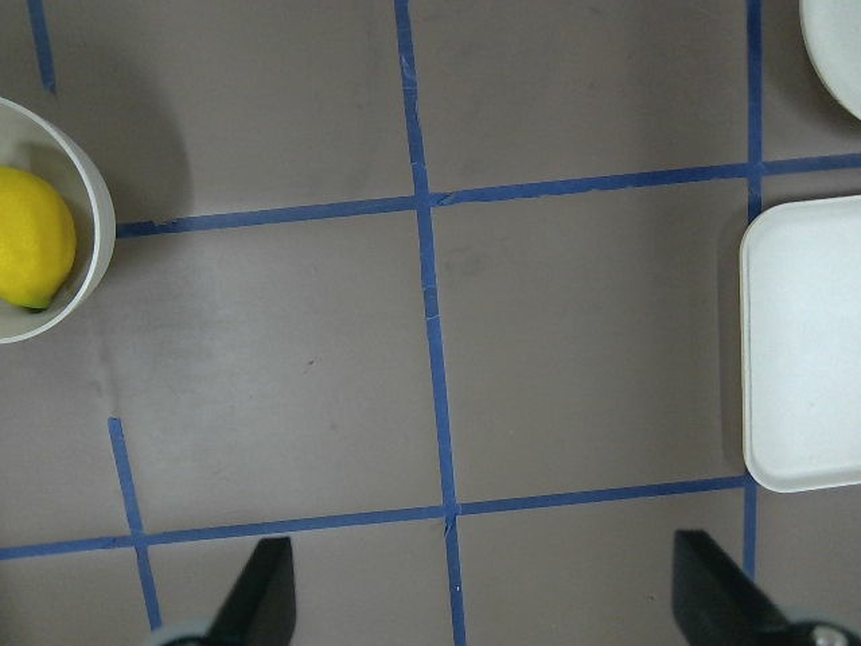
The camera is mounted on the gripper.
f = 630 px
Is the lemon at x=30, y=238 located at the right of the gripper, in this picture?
no
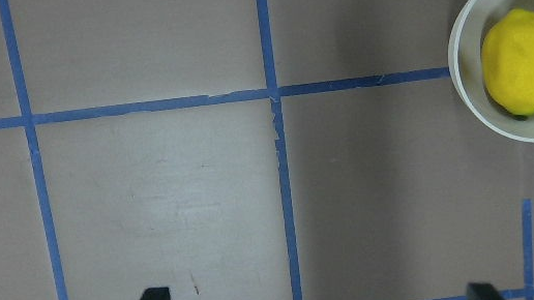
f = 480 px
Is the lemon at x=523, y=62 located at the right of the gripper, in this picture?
yes
